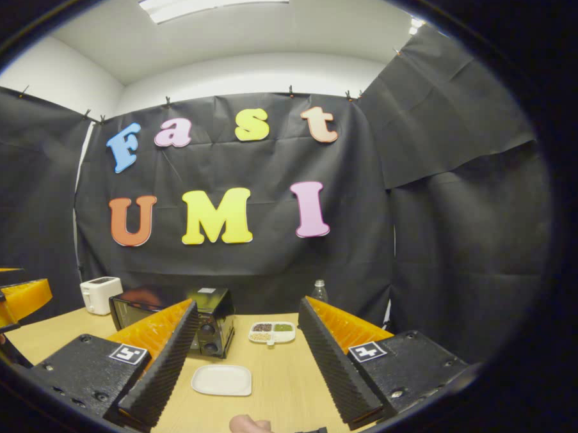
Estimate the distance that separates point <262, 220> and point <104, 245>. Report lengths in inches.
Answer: It's about 36 in.
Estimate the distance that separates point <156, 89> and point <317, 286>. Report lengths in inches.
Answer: It's about 73 in.
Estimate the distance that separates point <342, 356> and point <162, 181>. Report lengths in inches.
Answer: It's about 44 in.
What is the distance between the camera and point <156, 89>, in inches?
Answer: I'd estimate 42 in.
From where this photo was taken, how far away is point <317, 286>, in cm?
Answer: 63 cm or so.
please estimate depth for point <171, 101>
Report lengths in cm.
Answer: It's roughly 105 cm from the lens.
